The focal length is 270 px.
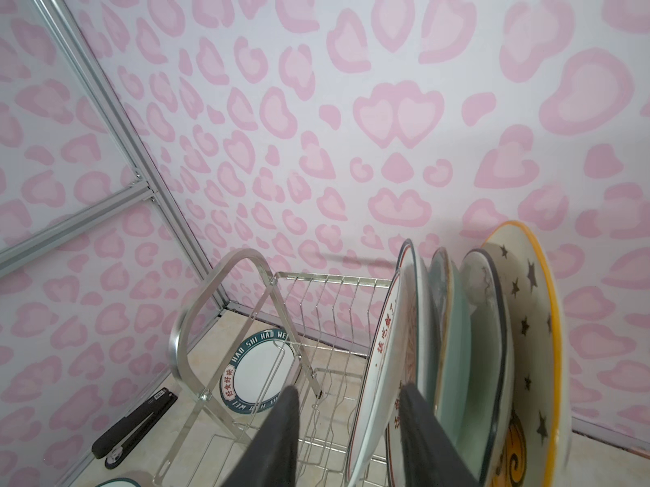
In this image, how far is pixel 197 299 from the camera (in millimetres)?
292

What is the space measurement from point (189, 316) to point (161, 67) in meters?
0.447

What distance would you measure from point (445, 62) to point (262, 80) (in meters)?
0.266

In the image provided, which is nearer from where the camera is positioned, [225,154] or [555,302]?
[555,302]

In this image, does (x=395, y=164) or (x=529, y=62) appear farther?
(x=395, y=164)

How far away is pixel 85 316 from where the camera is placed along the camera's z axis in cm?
64.0

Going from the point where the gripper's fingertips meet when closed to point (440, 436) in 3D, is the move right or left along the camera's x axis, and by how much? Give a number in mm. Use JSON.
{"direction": "right", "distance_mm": 23}

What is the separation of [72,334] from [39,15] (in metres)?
0.566

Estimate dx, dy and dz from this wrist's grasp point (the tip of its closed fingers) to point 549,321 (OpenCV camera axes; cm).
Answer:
(10.3, -1.5, 3.1)

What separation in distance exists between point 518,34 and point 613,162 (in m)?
0.159

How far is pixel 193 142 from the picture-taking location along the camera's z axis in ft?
1.879

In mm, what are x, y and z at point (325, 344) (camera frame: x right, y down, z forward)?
(4, 243, 699)

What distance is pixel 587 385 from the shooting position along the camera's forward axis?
0.420 metres

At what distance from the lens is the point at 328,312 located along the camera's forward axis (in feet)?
2.248

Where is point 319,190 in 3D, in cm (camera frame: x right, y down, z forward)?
(-0.8, -8.7, 48.6)

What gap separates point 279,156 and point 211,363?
0.545 metres

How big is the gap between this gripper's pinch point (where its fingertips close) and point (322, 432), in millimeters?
546

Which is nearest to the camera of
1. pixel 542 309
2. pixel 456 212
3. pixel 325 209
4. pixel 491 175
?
pixel 542 309

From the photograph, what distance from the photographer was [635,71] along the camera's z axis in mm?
224

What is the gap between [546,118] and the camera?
0.274 meters

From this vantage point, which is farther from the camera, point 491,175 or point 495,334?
point 491,175

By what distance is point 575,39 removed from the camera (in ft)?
0.769

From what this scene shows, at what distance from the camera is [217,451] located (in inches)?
22.31

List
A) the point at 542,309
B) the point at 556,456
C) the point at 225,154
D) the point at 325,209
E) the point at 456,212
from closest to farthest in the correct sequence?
the point at 556,456, the point at 542,309, the point at 456,212, the point at 325,209, the point at 225,154

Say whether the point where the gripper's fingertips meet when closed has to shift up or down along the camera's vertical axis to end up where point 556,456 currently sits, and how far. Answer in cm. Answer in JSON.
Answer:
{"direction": "down", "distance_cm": 3.2}

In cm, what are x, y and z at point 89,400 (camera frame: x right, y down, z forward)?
(-53.6, 33.8, 66.9)

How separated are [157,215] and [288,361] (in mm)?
480
